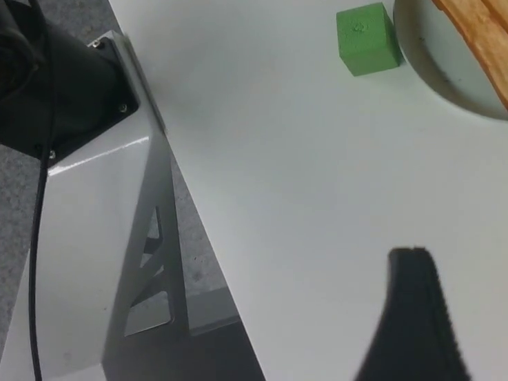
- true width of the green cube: 3.9 centimeters
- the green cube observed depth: 42.2 centimeters
